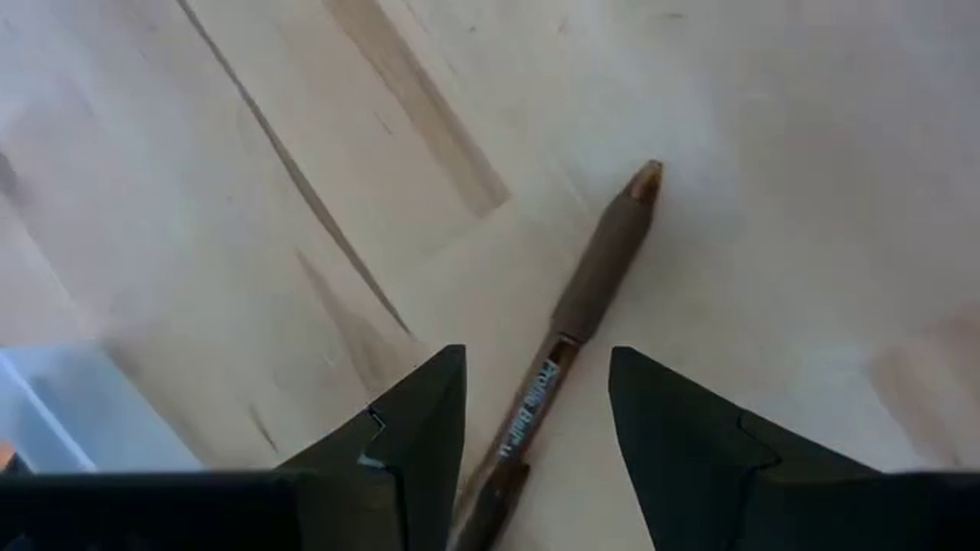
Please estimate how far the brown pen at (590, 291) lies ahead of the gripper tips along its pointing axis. about 0.8 in
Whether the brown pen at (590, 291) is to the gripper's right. yes
